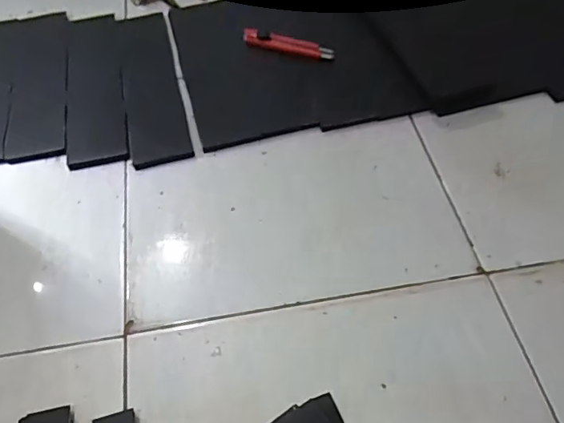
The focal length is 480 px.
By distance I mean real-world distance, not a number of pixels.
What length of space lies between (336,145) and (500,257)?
23.9cm

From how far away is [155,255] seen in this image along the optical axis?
0.557 metres

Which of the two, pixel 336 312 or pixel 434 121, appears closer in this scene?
pixel 336 312

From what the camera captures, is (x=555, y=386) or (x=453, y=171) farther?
(x=453, y=171)

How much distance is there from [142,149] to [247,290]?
0.252 m

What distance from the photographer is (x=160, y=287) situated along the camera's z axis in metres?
0.535

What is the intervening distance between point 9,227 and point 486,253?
0.574 meters

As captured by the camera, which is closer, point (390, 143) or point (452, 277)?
point (452, 277)

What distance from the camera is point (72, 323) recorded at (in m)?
0.514

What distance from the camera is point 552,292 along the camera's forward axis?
0.521 metres

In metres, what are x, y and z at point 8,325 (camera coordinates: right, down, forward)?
(-0.302, 0.126, 0.513)

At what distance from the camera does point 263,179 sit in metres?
0.617

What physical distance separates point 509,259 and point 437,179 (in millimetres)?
132

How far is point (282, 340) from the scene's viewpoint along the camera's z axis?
49.2cm

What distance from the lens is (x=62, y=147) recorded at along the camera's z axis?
644mm

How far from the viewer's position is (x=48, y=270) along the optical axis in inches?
21.76

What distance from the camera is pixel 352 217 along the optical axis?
1.896 ft

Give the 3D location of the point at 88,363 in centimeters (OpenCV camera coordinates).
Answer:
(-20.2, 15.9, 49.0)

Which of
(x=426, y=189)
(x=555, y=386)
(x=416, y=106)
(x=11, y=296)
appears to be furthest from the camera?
(x=416, y=106)

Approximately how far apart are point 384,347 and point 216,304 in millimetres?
184

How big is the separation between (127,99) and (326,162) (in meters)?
0.310

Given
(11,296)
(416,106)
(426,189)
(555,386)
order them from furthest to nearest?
1. (416,106)
2. (426,189)
3. (11,296)
4. (555,386)

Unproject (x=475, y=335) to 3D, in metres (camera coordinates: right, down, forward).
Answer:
(0.199, 0.128, 0.503)
